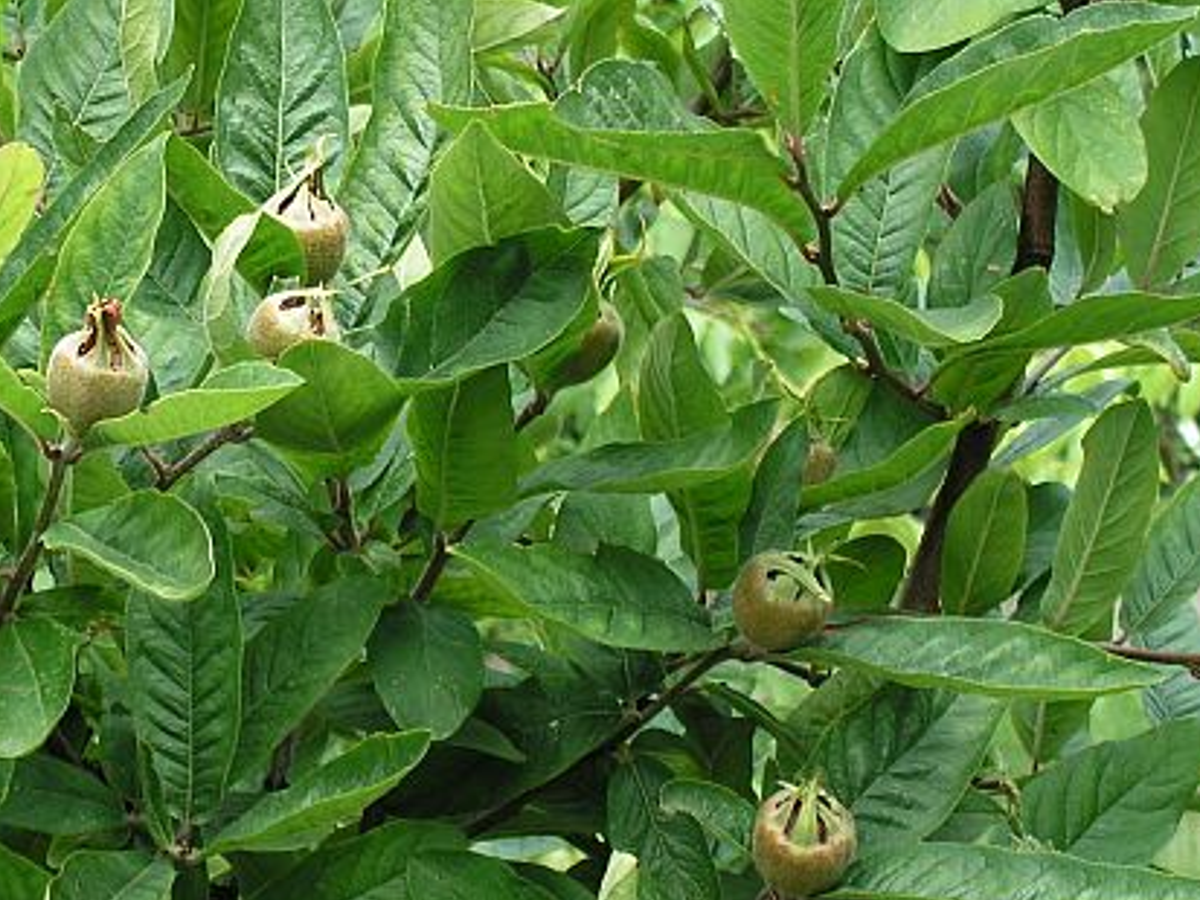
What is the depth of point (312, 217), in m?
1.386
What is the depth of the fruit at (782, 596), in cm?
145.0
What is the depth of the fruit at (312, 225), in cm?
140.0
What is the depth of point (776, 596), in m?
1.434
